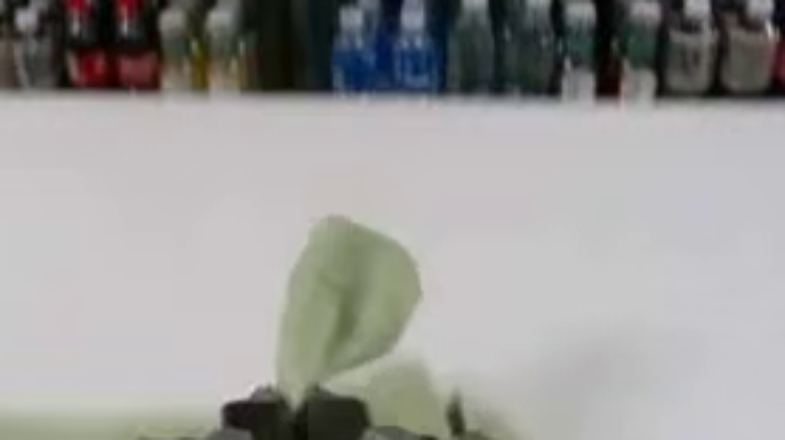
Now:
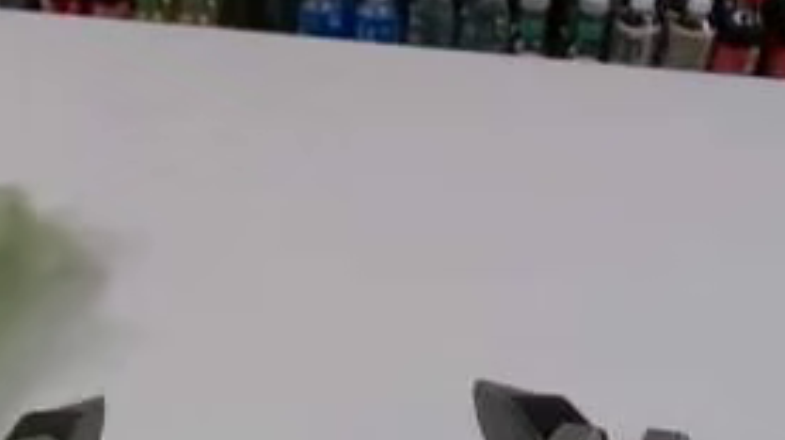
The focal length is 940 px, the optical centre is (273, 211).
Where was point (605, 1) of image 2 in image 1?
[656, 11]
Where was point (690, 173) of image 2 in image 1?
[780, 235]
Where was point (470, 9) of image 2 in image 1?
[511, 32]
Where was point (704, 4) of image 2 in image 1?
[765, 4]
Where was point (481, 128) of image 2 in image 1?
[528, 195]
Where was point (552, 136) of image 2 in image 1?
[611, 200]
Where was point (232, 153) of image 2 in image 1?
[245, 250]
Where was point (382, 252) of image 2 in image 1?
[420, 367]
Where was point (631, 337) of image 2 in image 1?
out of view
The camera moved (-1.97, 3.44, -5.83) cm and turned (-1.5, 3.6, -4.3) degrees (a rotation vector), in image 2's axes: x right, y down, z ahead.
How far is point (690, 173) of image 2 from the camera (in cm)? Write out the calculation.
Same point in image 1: (780, 235)
Lens distortion: small
Corrected for the turn = (780, 235) rotated by (1.5, -3.6, 4.3) degrees = (704, 245)
Disparity in y = 245 - 173 = 72 px
Pixels from centre = 245 - 211 = 34 px
Depth = (focal length × move down - pixels from centre × move ahead) / disparity = (940 × 3.44 - 34 × (-5.83)) / 72 = (3233.6 - (-198.22)) / 72 = 3431.82 / 72 = 47.7 cm
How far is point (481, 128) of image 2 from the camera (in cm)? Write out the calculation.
Same point in image 1: (528, 195)
Lens distortion: small
Corrected for the turn = (528, 195) rotated by (1.5, -3.6, 4.3) degrees = (467, 188)
Disparity in y = 188 - 128 = 60 px
Pixels from centre = 188 - 211 = -23 px
Depth = (focal length × move down - pixels from centre × move ahead) / disparity = (940 × 3.44 - (-23) × (-5.83)) / 60 = (3233.6 - 134.09) / 60 = 3099.51 / 60 = 51.7 cm
